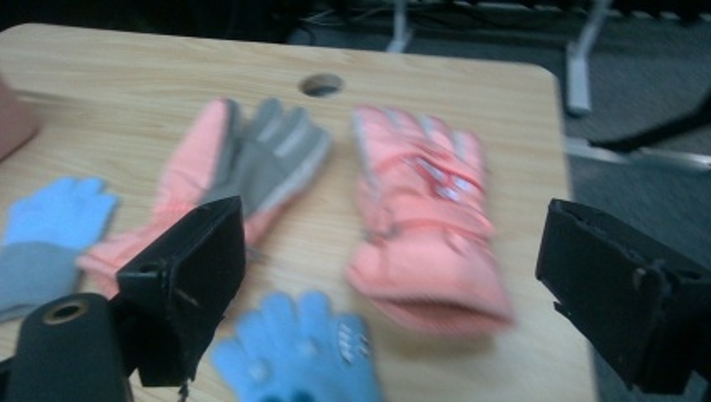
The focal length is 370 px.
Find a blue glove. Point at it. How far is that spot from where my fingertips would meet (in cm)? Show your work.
Where the fingertips would meet: at (383, 221), depth: about 11.2 cm
Blue glove: at (294, 359), depth: about 20.6 cm
Ahead = object depth - fingertip depth = 20.6 - 11.2 = 9.4 cm
Right of the fingertips: about -4.3 cm
Down from the fingertips: about 8.4 cm
Distance = sqrt(ahead^2 + right^2 + down^2) = sqrt(9.4^2 + (-4.3)^2 + 8.4^2) = 13.3 cm
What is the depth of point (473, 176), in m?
0.269
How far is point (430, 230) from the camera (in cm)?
21.3
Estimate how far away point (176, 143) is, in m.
0.359
